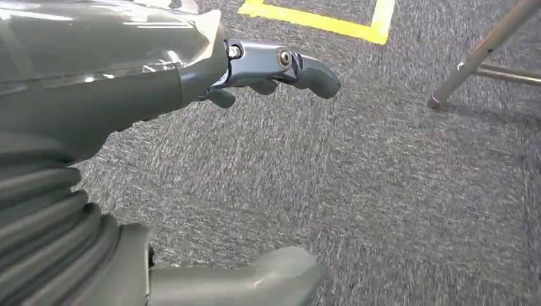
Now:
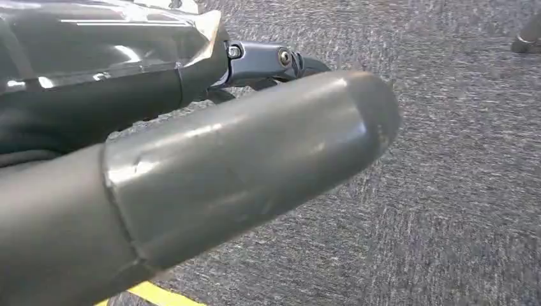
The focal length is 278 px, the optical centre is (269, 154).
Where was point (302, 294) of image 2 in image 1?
out of view
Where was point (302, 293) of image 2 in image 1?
out of view
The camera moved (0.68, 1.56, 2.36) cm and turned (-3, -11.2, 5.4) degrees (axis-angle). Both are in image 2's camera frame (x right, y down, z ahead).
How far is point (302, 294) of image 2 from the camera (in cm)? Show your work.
Match in image 1: out of view, so can't triangulate
Depth ≈ 48.3 cm
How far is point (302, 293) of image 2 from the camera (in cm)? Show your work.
Match in image 1: out of view, so can't triangulate
Depth ≈ 48.4 cm
